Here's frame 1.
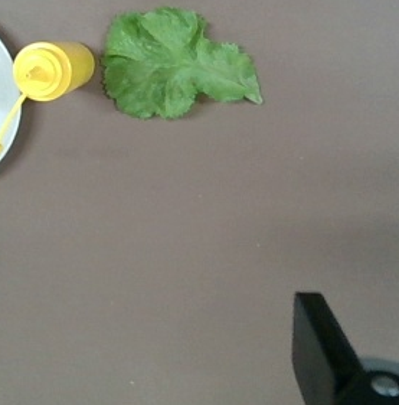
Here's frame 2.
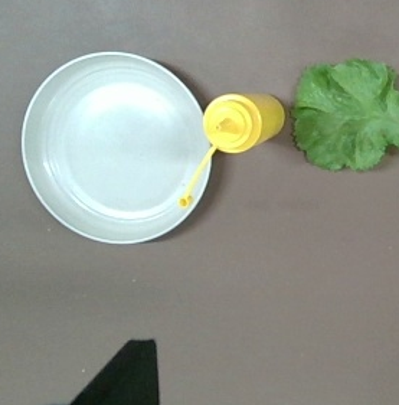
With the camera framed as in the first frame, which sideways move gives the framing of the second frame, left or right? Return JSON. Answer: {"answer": "left"}
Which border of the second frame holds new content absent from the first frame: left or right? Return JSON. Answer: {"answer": "left"}
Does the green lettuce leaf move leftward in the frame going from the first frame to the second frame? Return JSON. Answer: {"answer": "no"}
